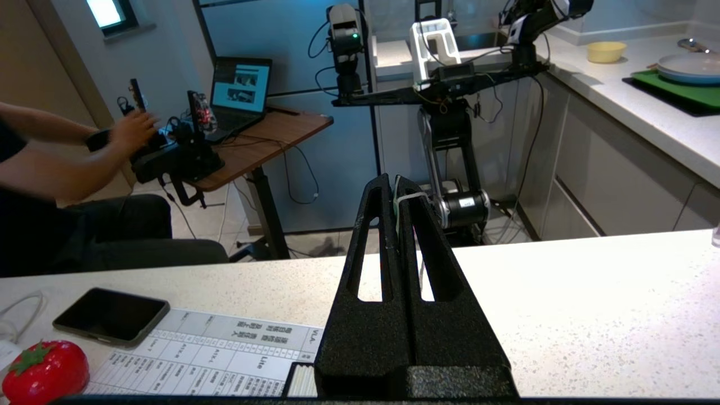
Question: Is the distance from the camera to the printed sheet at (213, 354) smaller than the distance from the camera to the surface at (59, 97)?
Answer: yep

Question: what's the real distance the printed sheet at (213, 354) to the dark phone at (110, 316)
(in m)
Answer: 0.195

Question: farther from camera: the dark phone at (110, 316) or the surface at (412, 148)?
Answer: surface at (412, 148)

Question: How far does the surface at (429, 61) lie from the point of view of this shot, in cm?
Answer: 134.5

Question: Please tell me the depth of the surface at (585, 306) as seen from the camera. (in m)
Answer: 0.475

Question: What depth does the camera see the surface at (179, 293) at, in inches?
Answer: 23.2

